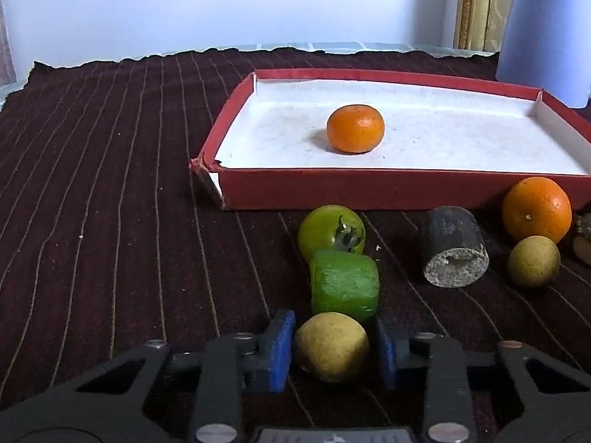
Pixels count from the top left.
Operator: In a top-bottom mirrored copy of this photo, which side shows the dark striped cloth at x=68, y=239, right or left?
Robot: left
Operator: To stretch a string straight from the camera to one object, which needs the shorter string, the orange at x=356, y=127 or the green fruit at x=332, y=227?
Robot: the green fruit
